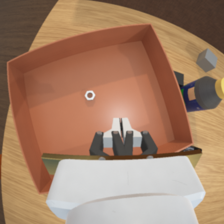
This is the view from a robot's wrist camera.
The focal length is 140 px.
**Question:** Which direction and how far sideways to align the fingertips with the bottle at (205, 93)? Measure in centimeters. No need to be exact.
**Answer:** 13 centimeters right

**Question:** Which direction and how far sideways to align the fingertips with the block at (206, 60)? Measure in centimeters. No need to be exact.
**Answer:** 21 centimeters right

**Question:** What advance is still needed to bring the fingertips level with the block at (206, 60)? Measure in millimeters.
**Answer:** 142 millimeters

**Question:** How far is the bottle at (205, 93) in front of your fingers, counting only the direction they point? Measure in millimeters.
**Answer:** 32 millimeters

